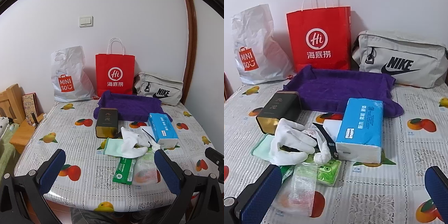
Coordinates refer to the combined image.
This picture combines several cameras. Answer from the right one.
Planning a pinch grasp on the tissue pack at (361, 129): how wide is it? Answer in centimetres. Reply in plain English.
To grasp the tissue pack at (361, 129), the gripper must open about 8.8 centimetres.

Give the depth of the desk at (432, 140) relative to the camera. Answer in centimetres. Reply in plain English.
The camera sees the desk at (432, 140) at a depth of 38.8 centimetres.

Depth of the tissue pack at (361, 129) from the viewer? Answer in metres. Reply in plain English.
The distance between the lens and the tissue pack at (361, 129) is 0.339 metres.

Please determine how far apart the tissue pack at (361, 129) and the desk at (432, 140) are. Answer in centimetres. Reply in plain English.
The desk at (432, 140) lies at a distance from the tissue pack at (361, 129) of about 19.2 centimetres.

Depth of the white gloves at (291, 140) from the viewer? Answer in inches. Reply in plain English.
From where the picture was taken, the white gloves at (291, 140) is about 11.6 inches away.

